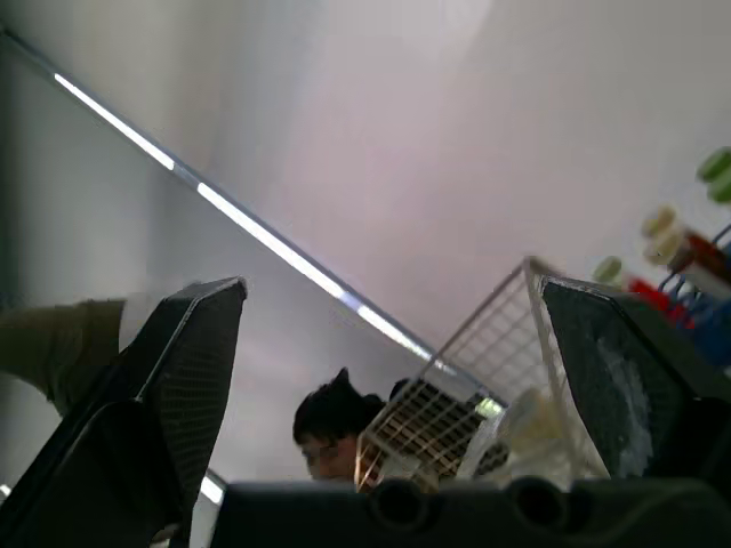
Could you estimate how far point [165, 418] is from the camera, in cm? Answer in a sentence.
The estimated depth of point [165, 418] from the camera is 6.4 centimeters.
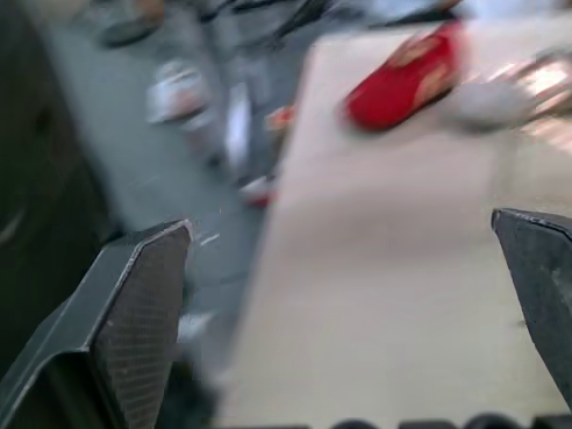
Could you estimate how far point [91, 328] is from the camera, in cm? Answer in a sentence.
The estimated depth of point [91, 328] from the camera is 6.3 centimeters.
